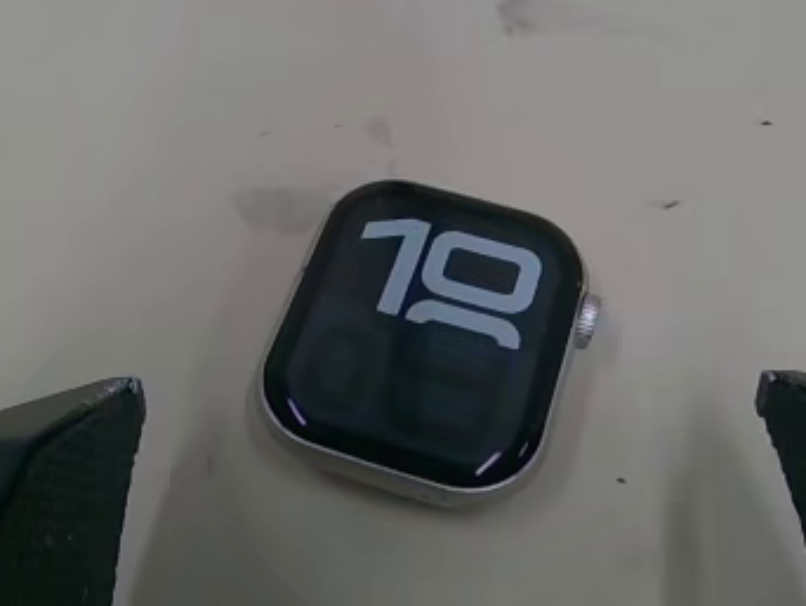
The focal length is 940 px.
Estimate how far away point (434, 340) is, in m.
0.12
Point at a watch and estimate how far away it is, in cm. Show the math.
Location: (439, 312)
Opposite edges: (371, 483), (487, 204)
Span in pixels = sqrt((487 - 371)^2 + (483 - 204)^2) = 302 px
True span: about 4.1 cm
Depth = focal length * true span / span in pixels = 940 * 4.1 / 302 = 12.8 cm
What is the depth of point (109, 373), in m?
0.12
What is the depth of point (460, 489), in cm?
11.1
